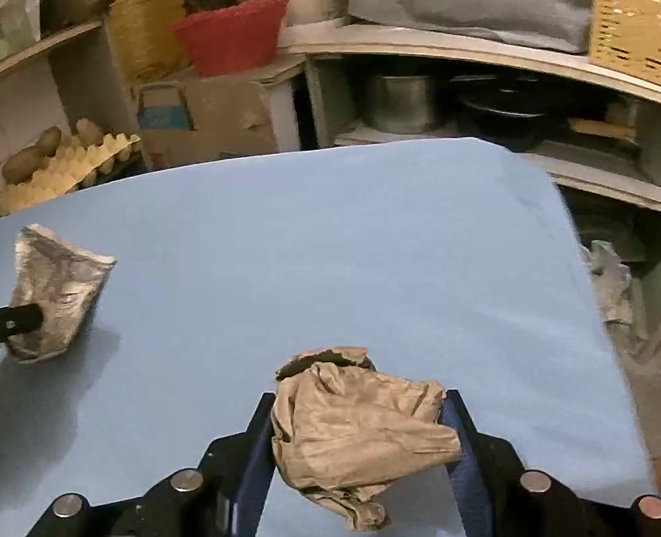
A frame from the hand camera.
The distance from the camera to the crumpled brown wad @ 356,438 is 3.6 inches.
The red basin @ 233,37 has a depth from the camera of 25.1 inches.
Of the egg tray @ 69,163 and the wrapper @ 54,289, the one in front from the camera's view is the wrapper.
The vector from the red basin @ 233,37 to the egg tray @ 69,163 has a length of 16.3 inches.
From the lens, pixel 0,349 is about 10.2 inches away.
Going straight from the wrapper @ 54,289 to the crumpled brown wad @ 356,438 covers 11.1 inches.
